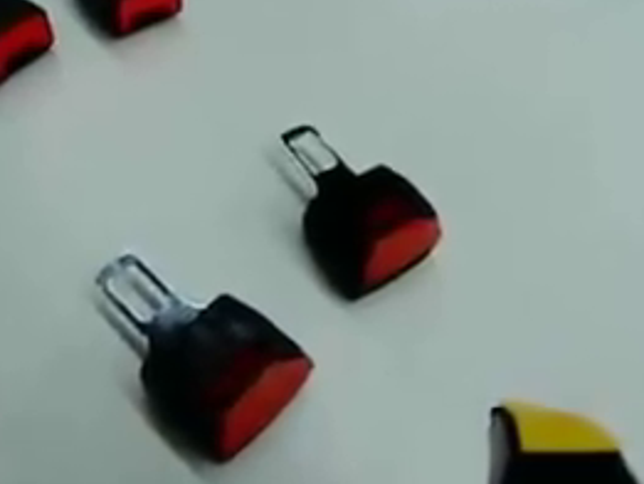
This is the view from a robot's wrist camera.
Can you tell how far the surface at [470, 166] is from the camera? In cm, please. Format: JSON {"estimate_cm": 28.5}
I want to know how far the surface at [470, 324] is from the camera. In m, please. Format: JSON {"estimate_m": 0.235}
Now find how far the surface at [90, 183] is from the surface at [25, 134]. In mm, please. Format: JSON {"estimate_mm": 49}
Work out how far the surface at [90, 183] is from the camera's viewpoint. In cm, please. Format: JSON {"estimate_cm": 22.4}
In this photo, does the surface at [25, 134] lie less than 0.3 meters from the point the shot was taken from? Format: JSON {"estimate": true}
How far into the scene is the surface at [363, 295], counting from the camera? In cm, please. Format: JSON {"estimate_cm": 22.5}
